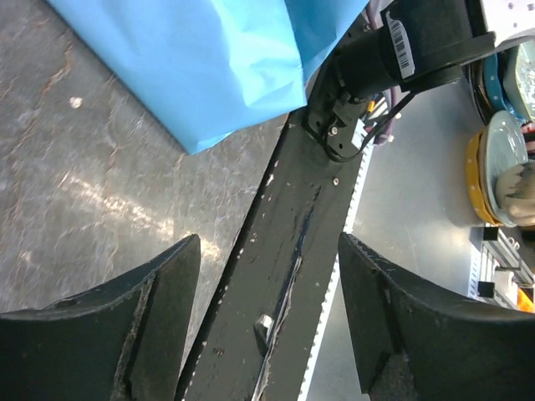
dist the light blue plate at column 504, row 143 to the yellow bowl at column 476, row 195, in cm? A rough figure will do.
Around 13 centimetres, point to point.
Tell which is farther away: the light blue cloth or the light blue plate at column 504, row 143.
It would be the light blue plate.
